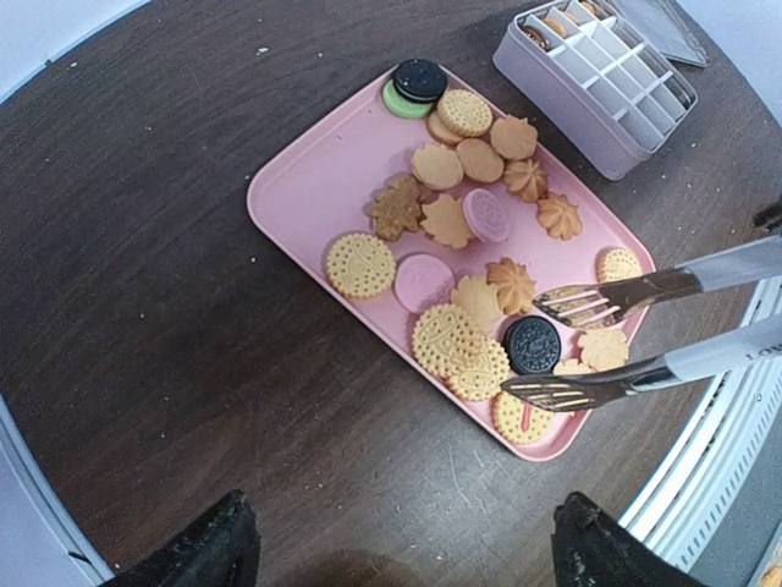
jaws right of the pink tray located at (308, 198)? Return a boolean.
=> True
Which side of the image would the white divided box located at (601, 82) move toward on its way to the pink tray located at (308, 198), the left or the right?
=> left
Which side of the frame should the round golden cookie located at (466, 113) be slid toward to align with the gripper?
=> left
